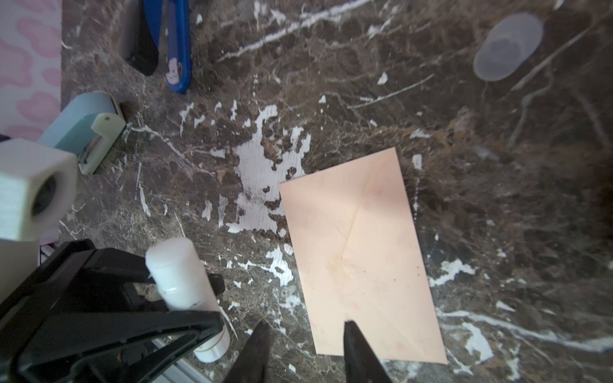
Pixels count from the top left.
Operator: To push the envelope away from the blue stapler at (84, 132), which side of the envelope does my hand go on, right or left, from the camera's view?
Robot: left
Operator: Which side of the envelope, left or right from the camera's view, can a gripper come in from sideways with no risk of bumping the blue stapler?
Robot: right
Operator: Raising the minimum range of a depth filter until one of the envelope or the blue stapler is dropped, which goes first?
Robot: the envelope
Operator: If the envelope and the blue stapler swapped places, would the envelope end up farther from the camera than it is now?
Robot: yes
